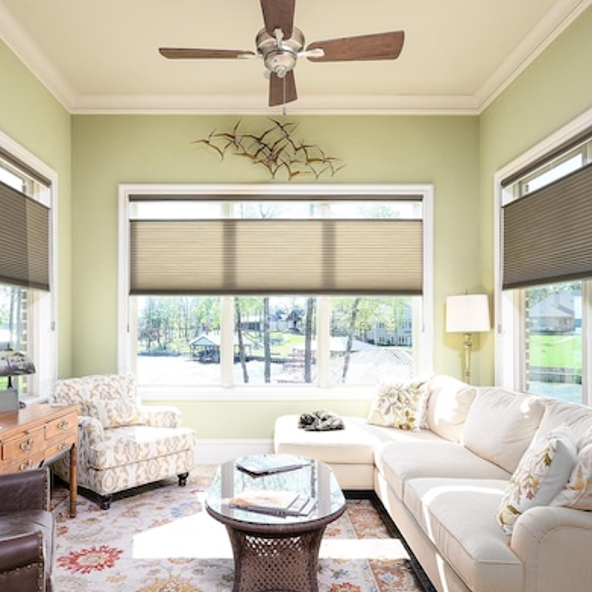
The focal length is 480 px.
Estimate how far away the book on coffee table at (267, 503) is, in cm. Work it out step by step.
Edge pixels: (229, 501), (314, 506)
True size ≈ 37.8 cm
Apparent size = √((314 − 229)² + (506 − 501)²) = 85 px
Depth = focal length × true size ÷ apparent size = 480 × 37.8 ÷ 85 = 213.5 cm
